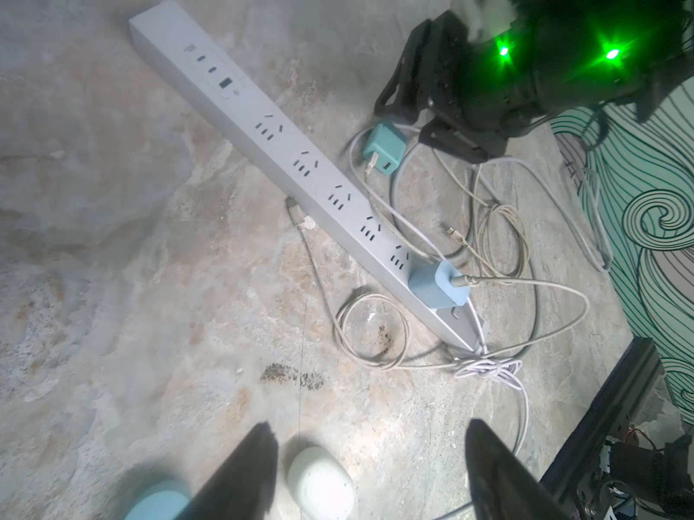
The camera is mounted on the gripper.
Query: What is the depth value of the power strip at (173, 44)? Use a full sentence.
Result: Measured from the camera, the power strip is 246 mm away.
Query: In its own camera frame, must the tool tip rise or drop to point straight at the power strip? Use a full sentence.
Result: In the camera picture, the jaws need to travel toward the power strip by going up.
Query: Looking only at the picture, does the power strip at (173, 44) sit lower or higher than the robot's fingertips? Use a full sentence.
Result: In the picture, the power strip at (173, 44) appears higher than the robot's fingertips.
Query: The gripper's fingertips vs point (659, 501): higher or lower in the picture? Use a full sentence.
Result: The gripper's fingertips are higher in the picture.
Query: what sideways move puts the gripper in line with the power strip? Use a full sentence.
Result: The lateral shift required before the jaws line up with the power strip is 164 mm to the left.
